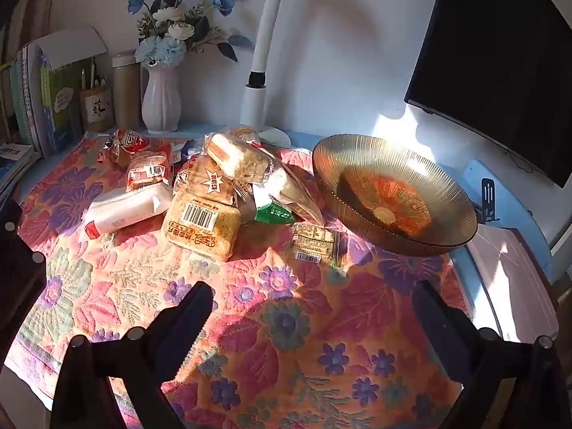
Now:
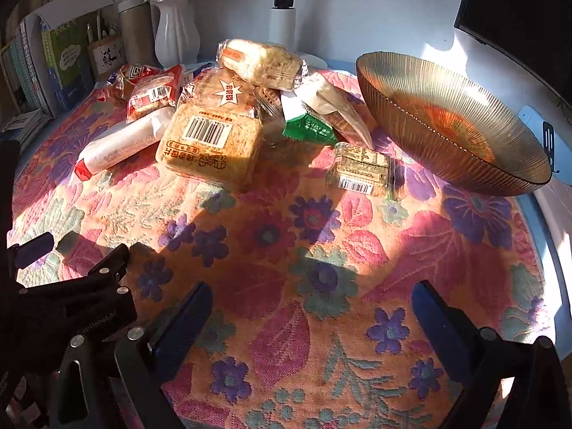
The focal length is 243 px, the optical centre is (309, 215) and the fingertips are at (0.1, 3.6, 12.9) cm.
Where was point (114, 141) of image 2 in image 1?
[120, 210]
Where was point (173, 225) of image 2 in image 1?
[174, 285]
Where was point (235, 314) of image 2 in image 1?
[225, 349]
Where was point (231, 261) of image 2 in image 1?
[220, 312]
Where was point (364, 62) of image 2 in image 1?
[319, 149]
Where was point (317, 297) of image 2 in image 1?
[282, 336]
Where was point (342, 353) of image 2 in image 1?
[301, 373]
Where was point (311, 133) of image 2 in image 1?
[275, 217]
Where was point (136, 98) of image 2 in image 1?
[135, 172]
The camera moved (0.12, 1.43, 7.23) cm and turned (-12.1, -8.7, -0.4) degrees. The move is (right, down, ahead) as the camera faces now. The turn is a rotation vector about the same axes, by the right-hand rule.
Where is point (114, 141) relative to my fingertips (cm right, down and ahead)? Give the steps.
Match in image 1: (120, 210)
Lens distortion: too large to triangulate
Depth by eye ≈ 16.3 cm
Right of the camera ≈ -18.2 cm
Down from the camera ≈ -6.9 cm
From the fingertips = (right, down, depth) - fingertips = (-18.2, -6.9, 16.3) - (0.1, 3.6, 12.9) = (-18.3, -10.5, 3.4) cm
If I closed now, would that point be between the fingertips? no
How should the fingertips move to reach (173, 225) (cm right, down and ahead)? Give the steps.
Match in image 1: (174, 285)
Lens distortion: too large to triangulate
Depth by eye ≈ 16.2 cm
Right of the camera ≈ -10.3 cm
Down from the camera ≈ 0.8 cm
From the fingertips = (right, down, depth) - fingertips = (-10.3, 0.8, 16.2) - (0.1, 3.6, 12.9) = (-10.4, -2.8, 3.3) cm
If I closed now, would that point be between the fingertips? no
